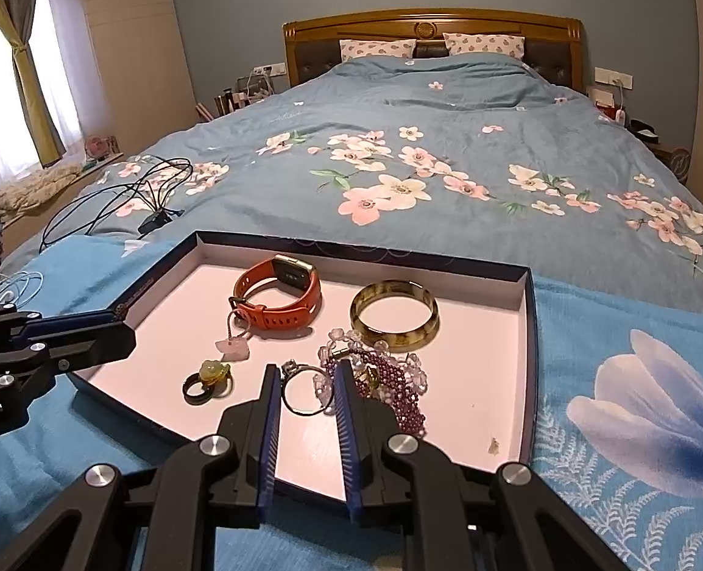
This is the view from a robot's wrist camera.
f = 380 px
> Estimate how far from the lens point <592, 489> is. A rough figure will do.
It's roughly 15 centimeters from the lens.
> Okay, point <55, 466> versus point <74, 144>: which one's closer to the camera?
Should be point <55, 466>.
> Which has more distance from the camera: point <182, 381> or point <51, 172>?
Point <51, 172> lies farther out.
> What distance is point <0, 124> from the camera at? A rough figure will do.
The depth is 141 centimeters.
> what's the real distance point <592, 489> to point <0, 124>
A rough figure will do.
Straight line: 288 centimeters.
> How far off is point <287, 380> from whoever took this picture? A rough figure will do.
Its depth is about 23 centimeters.
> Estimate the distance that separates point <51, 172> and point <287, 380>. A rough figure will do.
About 239 centimeters apart.
